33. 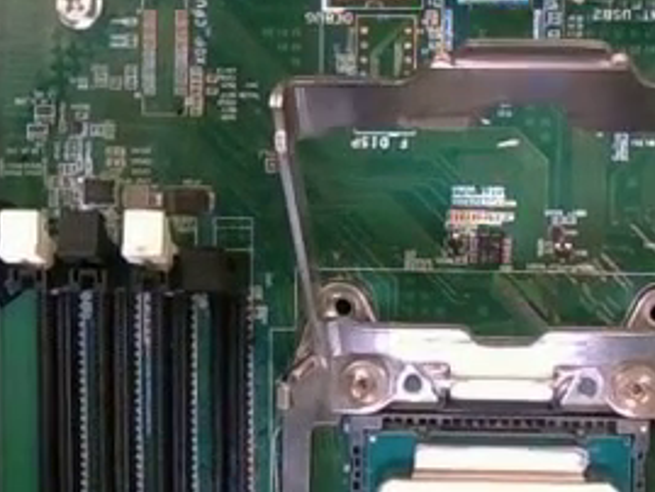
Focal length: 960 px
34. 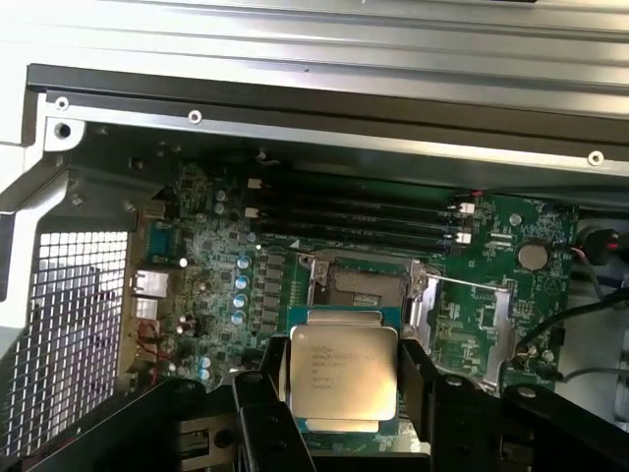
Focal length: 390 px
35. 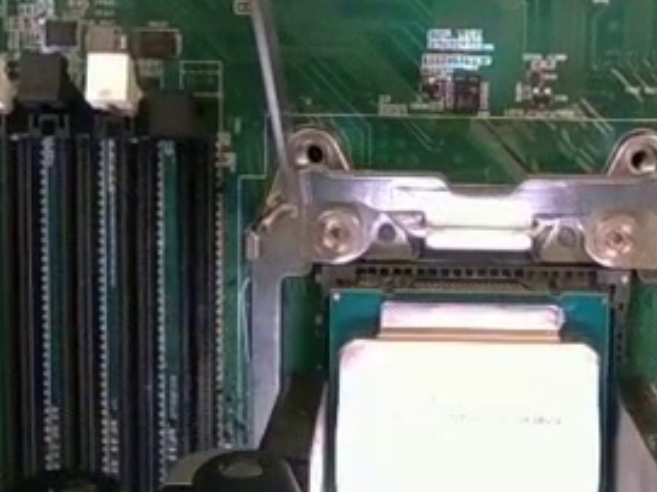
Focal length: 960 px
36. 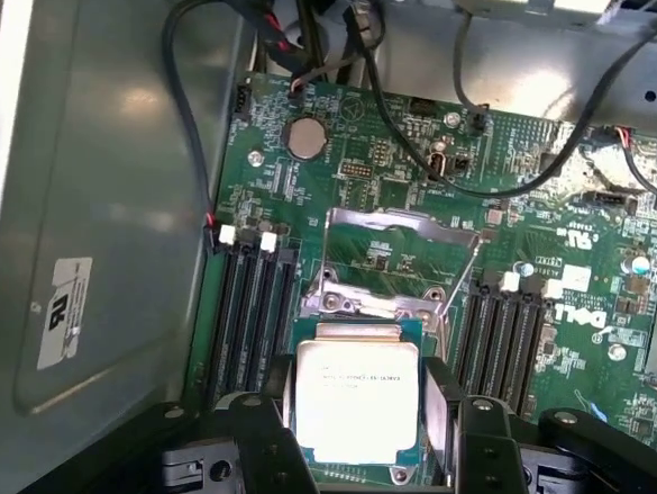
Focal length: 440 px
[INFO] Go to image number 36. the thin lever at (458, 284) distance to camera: 21.9 cm
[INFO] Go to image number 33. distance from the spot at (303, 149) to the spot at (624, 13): 6.1 cm
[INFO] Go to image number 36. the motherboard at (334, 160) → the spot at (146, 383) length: 13.8 cm
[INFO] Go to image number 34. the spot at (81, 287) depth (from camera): 21.4 cm
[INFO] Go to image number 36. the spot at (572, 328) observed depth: 22.3 cm
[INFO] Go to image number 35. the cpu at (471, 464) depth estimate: 14.6 cm
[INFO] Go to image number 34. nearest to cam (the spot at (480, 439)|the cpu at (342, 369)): The spot at (480, 439)
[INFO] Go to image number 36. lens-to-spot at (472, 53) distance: 23.6 cm
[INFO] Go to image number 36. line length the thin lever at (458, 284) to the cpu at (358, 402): 10.2 cm
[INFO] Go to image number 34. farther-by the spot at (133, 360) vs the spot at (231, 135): 13.9 cm
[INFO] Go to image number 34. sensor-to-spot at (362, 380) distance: 13.9 cm
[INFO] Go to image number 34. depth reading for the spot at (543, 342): 28.0 cm
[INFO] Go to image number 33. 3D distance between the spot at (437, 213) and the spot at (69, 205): 6.6 cm
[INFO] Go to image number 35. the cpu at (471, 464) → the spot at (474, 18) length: 7.2 cm
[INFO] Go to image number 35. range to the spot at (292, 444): 12.5 cm
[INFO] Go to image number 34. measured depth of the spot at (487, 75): 30.0 cm
